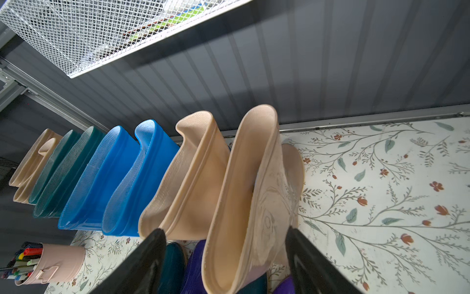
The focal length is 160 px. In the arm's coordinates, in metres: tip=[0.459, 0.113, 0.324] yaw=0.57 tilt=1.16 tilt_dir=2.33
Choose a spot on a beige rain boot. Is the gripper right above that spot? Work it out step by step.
Beige rain boot: pixel (180, 209)
Spot straight below the gripper: (251, 250)
Gap right in the picture: about -0.077 m
Gap up in the picture: about 0.037 m
Picture right, in the arm's axes = (cos(yaw), sin(yaw)) = (cos(0.57), sin(0.57)) = (0.842, 0.540)
Picture up, in the arm's axes = (-sin(yaw), cos(yaw)) = (-0.540, 0.842)
Move = gap right * picture right + gap up * picture up = -0.077 * (0.842, 0.540) + 0.037 * (-0.540, 0.842) = (-0.085, -0.010) m
Goal = tip + move = (0.459, 0.113) + (-0.085, -0.010) = (0.374, 0.103) m
Length of the move = sqrt((-0.085)^2 + (-0.010)^2) = 0.086 m
Lined up (within 0.02 m)? 0.086 >= 0.02, so no
